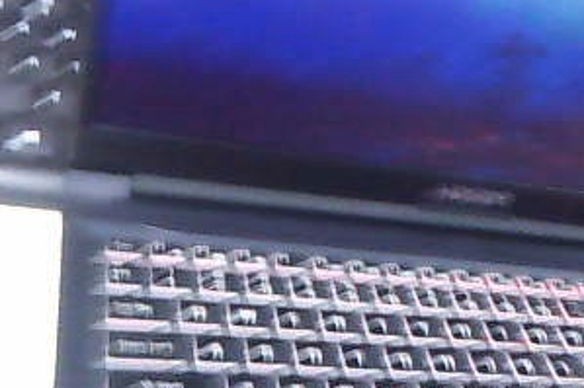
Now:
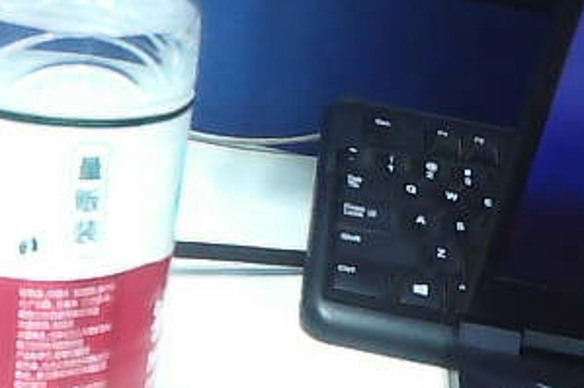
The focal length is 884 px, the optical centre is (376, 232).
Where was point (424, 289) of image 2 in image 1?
[35, 135]
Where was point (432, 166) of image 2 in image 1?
[47, 1]
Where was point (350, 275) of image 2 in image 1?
out of view
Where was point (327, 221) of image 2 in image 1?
out of view
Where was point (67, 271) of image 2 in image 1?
out of view
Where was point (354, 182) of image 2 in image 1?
out of view
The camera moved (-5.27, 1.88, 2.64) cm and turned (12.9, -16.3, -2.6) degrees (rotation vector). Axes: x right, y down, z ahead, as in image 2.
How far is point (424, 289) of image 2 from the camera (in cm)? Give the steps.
Same point in image 1: (35, 135)
Lens distortion: small
Without the rotation = (35, 135) rotated by (-12.9, 16.3, 2.6) degrees = (303, 327)
Disparity in x = 303 - 424 = -121 px
Pixels from centre = 303 - 376 = -73 px
Depth = (focal length · move right - pixels from centre · move ahead) / disparity = (884 · (-5.27) - (-73) · 2.64) / (-121) = (-4658.68 - (-192.72)) / (-121) = -4465.96 / (-121) = 36.9 cm
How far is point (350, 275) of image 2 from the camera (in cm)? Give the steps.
Same point in image 1: out of view, so can't triangulate
Estimated depth ≈ 37.1 cm
